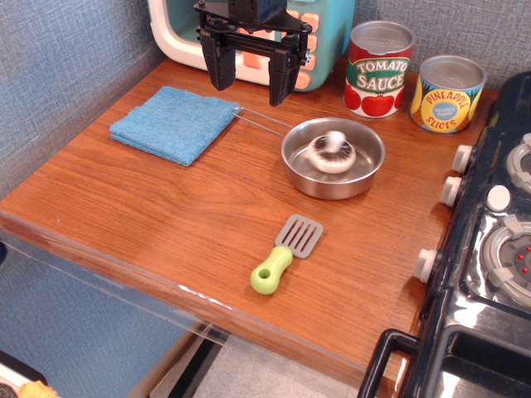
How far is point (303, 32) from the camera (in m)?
0.372
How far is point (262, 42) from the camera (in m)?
0.398
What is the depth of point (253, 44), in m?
0.401
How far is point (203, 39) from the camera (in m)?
0.412
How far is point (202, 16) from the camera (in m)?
0.414
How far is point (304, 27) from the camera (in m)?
0.375
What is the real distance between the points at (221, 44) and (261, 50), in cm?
3.9
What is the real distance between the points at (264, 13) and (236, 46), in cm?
3.9
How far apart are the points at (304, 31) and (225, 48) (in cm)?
8.3
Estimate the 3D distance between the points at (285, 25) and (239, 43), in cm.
4.7
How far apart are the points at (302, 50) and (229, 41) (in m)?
0.066
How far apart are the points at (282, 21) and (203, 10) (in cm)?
6.7
